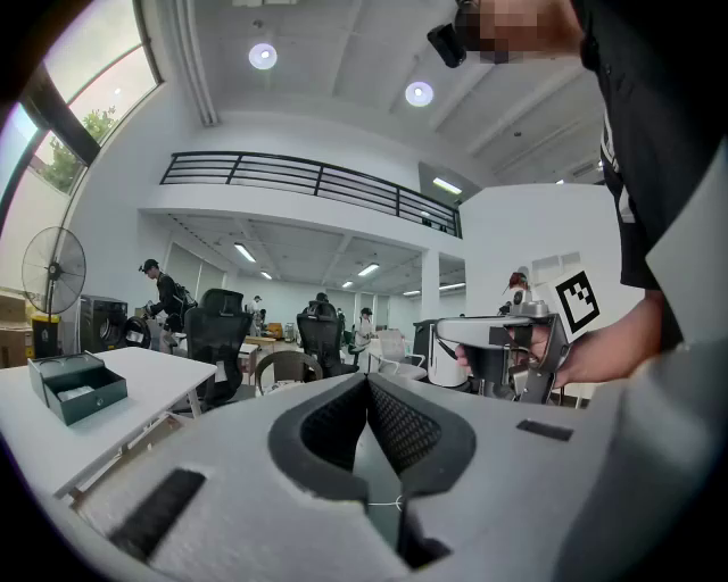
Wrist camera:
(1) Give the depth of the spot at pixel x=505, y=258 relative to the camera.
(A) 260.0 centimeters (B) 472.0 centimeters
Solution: A
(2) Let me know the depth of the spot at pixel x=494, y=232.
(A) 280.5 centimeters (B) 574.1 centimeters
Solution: A
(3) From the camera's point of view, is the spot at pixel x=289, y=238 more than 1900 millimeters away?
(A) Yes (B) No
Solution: A
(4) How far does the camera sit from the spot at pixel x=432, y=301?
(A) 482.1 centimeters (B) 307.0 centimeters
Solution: B
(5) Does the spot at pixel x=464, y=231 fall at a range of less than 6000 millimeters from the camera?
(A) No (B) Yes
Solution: B
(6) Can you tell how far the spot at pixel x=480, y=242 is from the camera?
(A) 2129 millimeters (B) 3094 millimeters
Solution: B
